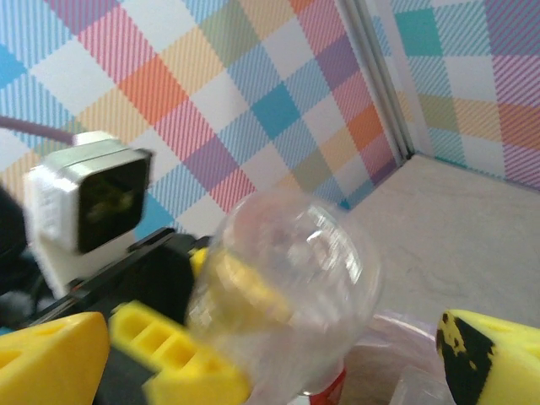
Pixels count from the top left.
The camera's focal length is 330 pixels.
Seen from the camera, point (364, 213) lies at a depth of 0.777 m.
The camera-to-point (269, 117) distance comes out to 0.692 m.
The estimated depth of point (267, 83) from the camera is 0.663 m.
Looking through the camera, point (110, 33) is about 0.525 m away.
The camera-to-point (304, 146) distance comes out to 0.754 m.
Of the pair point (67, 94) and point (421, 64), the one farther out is point (421, 64).
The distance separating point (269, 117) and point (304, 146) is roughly 0.112 m.
